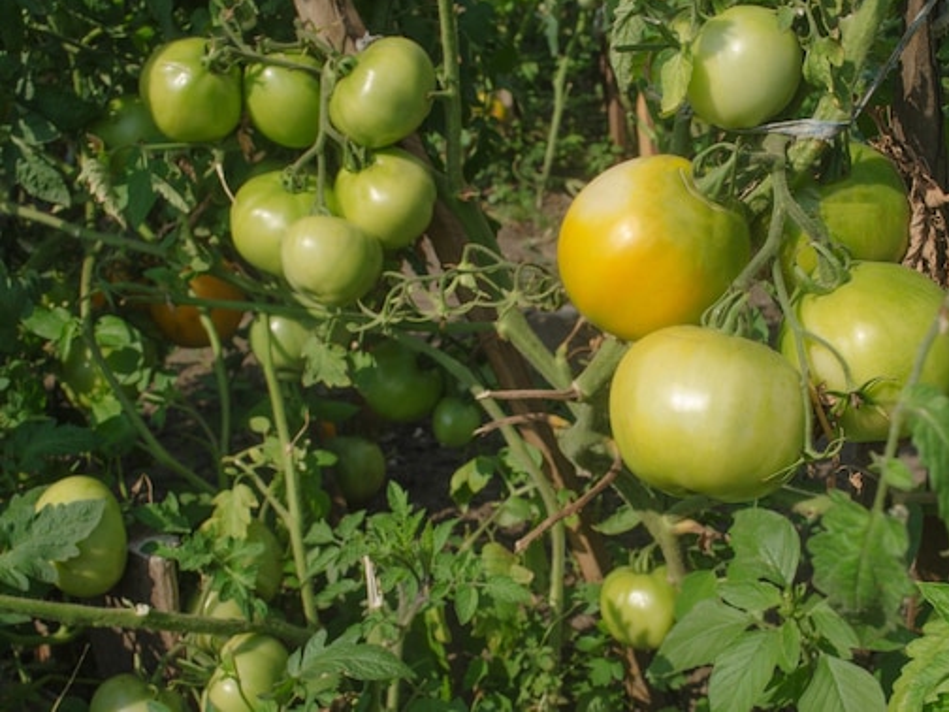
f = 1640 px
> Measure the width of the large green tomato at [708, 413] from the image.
Roughly 8.8 centimeters.
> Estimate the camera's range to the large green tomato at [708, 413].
Roughly 69.5 centimeters.
